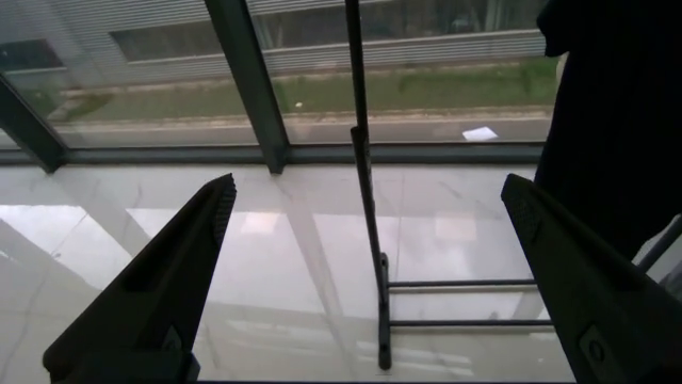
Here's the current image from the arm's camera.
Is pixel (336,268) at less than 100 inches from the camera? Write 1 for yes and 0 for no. 1
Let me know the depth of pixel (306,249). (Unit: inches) 54.1
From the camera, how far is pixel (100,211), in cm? 170.5
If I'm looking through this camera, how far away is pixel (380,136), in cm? 167.0
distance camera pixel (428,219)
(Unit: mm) 1374
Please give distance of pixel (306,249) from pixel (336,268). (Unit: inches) 6.0
